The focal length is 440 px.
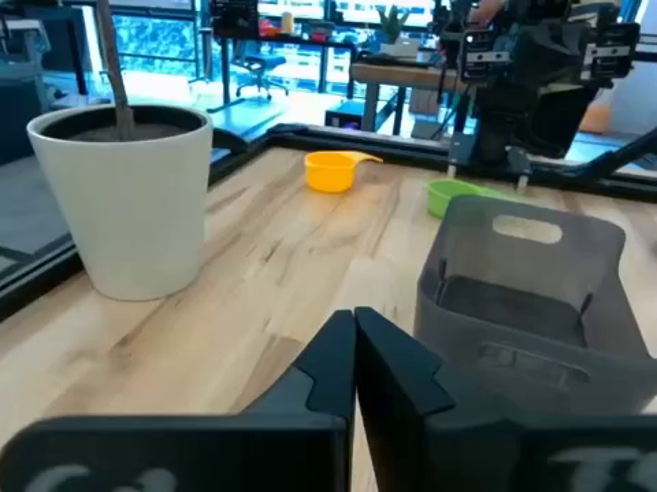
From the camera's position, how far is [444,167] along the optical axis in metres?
0.744

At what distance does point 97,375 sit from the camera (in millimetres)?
280

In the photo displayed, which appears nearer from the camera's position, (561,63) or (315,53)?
(561,63)

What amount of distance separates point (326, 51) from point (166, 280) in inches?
147.33

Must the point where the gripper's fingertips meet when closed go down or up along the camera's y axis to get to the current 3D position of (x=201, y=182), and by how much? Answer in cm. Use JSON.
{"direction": "up", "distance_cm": 7.2}

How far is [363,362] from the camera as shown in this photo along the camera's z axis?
0.088 metres

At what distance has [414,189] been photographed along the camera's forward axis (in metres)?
0.659

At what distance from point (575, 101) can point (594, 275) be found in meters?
0.343

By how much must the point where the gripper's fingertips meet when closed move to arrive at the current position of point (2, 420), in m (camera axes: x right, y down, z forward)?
(-0.192, 0.080, 0.132)

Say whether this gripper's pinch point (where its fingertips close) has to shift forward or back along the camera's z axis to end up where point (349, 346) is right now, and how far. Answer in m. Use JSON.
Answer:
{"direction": "back", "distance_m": 0.028}

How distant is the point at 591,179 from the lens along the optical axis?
69.6 cm

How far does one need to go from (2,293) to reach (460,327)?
0.330m

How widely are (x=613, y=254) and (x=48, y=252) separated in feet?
1.584

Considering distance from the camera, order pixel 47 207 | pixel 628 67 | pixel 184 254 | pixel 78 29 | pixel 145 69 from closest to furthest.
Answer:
pixel 184 254 → pixel 628 67 → pixel 47 207 → pixel 78 29 → pixel 145 69

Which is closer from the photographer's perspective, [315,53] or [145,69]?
[315,53]

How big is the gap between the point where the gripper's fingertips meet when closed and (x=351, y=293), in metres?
0.286

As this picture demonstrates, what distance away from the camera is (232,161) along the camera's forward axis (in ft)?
2.189

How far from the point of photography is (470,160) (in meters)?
0.716

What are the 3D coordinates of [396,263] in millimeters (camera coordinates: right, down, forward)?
(67, 17, 449)

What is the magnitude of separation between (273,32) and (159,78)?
1.411m

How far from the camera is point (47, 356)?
0.291m

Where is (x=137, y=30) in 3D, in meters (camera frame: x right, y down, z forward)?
(-1.932, -2.179, 4.384)

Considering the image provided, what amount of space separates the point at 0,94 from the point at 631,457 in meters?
3.829

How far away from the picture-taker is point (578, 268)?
1.293 ft

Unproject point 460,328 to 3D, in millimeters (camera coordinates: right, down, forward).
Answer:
(74, 47, 252)

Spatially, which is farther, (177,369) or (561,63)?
(561,63)

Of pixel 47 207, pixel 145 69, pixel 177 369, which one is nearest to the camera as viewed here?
pixel 177 369
